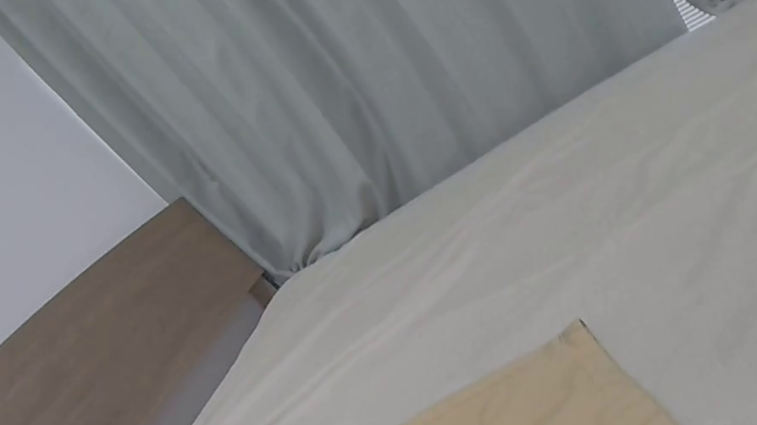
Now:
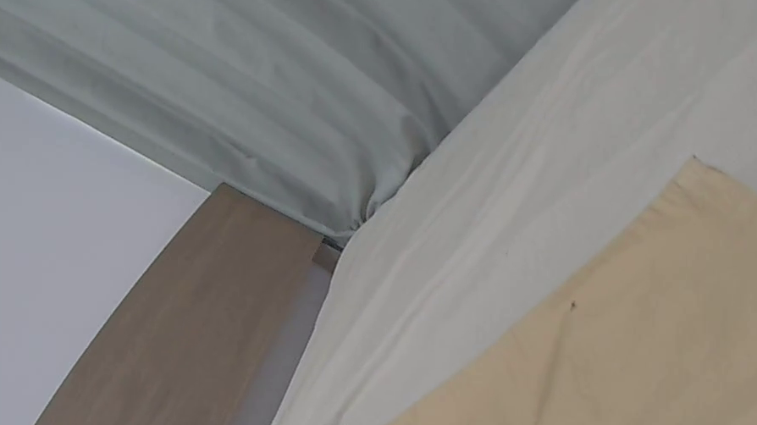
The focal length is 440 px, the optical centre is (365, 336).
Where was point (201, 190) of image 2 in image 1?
[160, 199]
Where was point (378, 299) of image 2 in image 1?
[305, 345]
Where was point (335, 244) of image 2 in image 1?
[273, 280]
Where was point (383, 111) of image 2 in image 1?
[345, 172]
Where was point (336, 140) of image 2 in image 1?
[297, 187]
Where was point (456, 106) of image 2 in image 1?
[411, 185]
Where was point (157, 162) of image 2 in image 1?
[124, 161]
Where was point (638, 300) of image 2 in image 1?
[506, 398]
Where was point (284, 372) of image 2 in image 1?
[202, 390]
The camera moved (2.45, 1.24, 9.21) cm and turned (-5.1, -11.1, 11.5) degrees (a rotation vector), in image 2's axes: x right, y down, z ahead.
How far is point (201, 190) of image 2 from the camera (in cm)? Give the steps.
In image 1: (160, 199)
Lens distortion: too large to triangulate
Estimated depth ~ 139.1 cm
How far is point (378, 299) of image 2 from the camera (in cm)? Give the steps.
In image 1: (305, 345)
Lens distortion: small
With the camera's turn undone = (305, 345) rotated by (5.1, 11.1, -11.5) degrees = (389, 309)
Parallax in x = 389 - 378 = 11 px
Pixels from centre = 389 - 365 = 24 px
Depth = (focal length * move right - pixels from centre * move ahead) / parallax = (440 * 2.45 - 24 * 9.21) / 11 = (1078 - 221.04) / 11 = 856.96 / 11 = 77.9 cm
